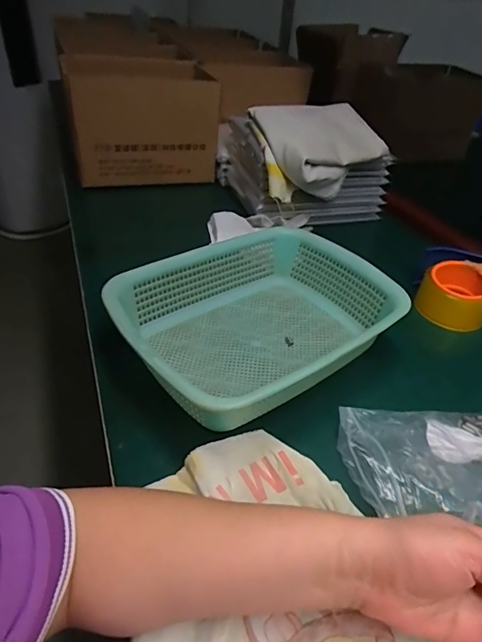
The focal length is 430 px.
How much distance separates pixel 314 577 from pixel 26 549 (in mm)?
167

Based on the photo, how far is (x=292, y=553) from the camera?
0.262m

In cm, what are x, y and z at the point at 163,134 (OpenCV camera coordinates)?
(-17.3, -41.7, 96.0)

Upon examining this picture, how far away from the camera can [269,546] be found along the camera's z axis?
264mm

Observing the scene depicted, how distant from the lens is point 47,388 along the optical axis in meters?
1.673

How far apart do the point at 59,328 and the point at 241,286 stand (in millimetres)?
1224

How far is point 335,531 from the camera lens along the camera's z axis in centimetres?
26.6

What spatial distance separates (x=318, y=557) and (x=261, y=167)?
570 mm

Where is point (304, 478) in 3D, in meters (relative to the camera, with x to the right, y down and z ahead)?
(0.055, 0.136, 0.372)

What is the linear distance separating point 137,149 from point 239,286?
381 millimetres

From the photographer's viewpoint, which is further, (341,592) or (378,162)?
(378,162)

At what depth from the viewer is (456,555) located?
0.785ft

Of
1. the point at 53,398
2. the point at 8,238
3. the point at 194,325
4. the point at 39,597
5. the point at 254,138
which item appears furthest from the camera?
the point at 8,238

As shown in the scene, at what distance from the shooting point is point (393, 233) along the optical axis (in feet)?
2.698

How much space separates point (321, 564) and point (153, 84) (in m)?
0.815

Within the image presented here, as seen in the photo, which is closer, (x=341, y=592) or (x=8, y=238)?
(x=341, y=592)

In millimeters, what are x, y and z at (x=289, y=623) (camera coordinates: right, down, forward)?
(33, 206, 294)

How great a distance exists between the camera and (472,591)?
26.1cm

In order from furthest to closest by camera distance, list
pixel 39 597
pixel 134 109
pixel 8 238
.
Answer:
1. pixel 8 238
2. pixel 134 109
3. pixel 39 597

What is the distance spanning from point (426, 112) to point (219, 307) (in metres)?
0.659

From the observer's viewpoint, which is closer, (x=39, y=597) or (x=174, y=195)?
(x=39, y=597)

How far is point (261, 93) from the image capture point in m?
0.949

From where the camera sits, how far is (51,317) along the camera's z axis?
1.595 metres
